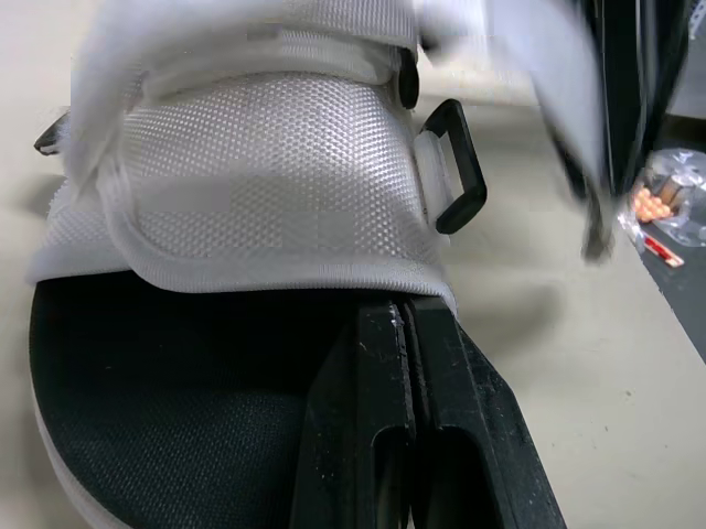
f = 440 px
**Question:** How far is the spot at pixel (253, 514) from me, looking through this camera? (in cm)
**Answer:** About 7.2cm

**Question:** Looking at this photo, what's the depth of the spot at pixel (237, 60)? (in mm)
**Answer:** About 94mm

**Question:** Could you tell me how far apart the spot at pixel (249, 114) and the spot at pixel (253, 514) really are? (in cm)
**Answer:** About 7.7cm

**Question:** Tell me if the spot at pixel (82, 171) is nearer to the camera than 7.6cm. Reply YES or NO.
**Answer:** NO

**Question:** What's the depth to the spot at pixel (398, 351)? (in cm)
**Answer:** About 6.6cm

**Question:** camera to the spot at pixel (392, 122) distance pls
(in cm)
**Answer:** About 10.5cm

